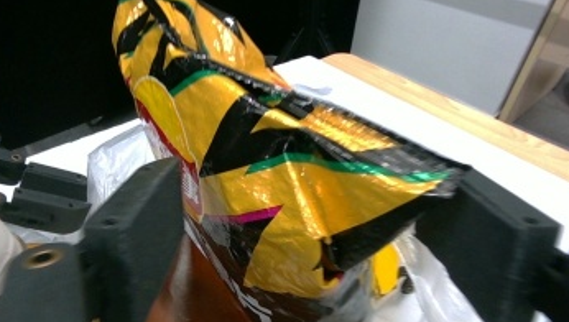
Which one's nearer, point (349, 137) or point (543, 133)? point (349, 137)
In this photo, does the snack bag at (268, 156) lie less than 10cm from the point the shot was taken from? yes
Using depth, how far is point (71, 50) from the snack bag at (268, 156)? 123.1cm
is the camera less than 3cm away from point (347, 150) no
